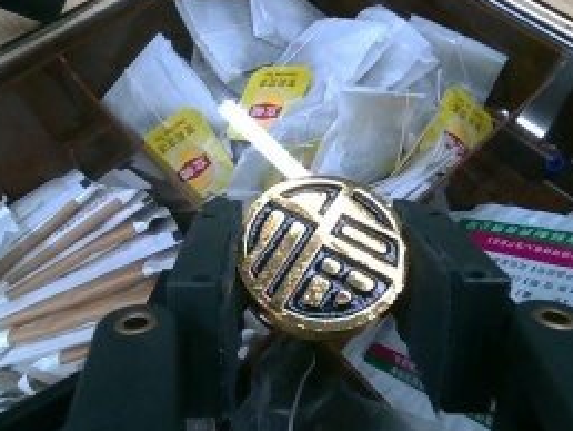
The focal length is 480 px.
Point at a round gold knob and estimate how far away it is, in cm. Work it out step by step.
Location: (323, 256)
Edges: (322, 176), (322, 334)
Size in pixels = 334 - 176 = 158 px
True size ~ 3.0 cm
Distance from the camera = focal length * true size / size in pixels = 480 * 3.0 / 158 = 9.1 cm
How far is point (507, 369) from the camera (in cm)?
6.9
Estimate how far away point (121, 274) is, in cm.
14.4
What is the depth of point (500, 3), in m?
0.168
